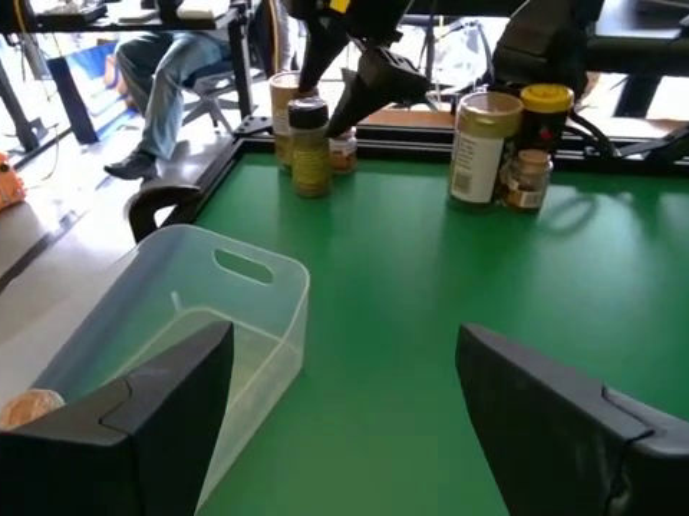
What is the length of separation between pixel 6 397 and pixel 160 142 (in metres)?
2.22

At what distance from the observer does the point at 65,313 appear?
1.083 ft

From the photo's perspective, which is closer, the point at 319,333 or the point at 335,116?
the point at 319,333

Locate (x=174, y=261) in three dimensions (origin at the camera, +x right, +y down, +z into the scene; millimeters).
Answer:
(-144, 3, 383)

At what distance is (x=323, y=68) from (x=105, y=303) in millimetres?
309

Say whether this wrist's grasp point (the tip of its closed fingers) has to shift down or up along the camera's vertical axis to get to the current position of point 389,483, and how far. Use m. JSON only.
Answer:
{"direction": "down", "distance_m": 0.117}

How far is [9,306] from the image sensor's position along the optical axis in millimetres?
1545

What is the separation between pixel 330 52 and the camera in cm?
46.5

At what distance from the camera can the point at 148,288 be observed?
40.2 centimetres

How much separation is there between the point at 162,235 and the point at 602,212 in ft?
1.43

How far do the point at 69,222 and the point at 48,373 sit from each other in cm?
193.0

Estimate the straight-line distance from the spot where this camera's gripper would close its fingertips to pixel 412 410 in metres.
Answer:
0.23

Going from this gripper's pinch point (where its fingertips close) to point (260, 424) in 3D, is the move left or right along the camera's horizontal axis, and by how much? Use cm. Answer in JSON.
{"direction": "left", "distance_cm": 5.8}

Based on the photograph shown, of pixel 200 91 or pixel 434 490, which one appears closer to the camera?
pixel 434 490

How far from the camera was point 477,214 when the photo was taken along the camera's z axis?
0.50 m

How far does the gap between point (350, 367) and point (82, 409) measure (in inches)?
11.74

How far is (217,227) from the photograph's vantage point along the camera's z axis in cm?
49.1

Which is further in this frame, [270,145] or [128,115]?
[128,115]

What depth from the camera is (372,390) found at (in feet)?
1.10

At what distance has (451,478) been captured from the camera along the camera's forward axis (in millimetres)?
286

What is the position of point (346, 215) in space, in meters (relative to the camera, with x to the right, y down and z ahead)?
(0.001, -0.046, 0.506)

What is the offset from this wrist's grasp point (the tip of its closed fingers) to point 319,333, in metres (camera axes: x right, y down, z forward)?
(-0.021, 0.041, 0.266)

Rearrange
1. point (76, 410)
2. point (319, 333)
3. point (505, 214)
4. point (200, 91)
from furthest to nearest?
point (200, 91) → point (505, 214) → point (319, 333) → point (76, 410)

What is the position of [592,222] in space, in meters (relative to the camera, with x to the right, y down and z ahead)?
(0.248, -0.035, 0.490)

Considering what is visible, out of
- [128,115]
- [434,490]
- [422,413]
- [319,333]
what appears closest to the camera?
[434,490]

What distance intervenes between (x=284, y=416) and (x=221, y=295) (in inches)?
4.55

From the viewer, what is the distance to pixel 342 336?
37.5 centimetres
